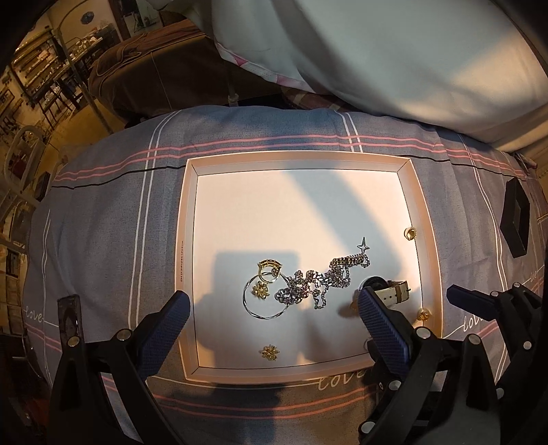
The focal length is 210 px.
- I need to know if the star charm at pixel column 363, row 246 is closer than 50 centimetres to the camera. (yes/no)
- yes
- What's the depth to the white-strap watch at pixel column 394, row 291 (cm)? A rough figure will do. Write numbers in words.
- sixteen centimetres
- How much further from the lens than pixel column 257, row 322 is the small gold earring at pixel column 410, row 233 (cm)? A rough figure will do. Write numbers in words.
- three centimetres
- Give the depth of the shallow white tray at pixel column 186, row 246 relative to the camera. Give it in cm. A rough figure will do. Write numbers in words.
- twenty-one centimetres
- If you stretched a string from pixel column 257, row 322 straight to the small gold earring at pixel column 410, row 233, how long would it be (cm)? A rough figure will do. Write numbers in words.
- twenty-two centimetres
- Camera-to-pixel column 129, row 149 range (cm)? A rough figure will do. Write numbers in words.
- twenty-seven centimetres
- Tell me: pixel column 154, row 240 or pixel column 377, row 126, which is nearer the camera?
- pixel column 154, row 240
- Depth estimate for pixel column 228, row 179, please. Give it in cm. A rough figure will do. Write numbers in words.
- twenty-five centimetres
